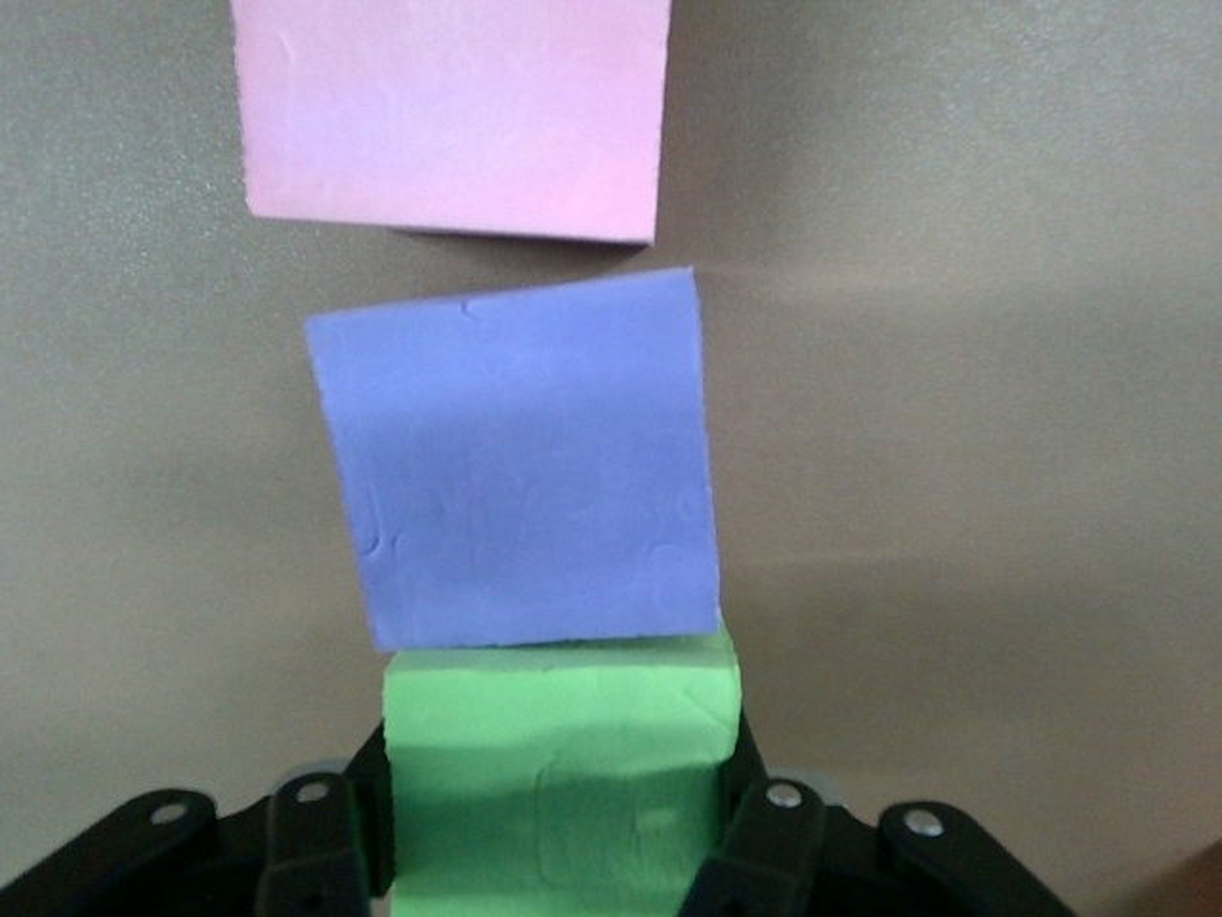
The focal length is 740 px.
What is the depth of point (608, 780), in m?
0.124
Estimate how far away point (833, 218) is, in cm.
16.2
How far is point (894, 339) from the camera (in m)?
0.168
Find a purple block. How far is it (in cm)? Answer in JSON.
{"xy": [522, 478], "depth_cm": 11.7}
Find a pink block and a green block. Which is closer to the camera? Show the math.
Pink block: pixel (453, 117), depth ≈ 10.1 cm
Green block: pixel (562, 763), depth ≈ 12.3 cm
Compare the depths: 10.1 < 12.3
Closer: pink block
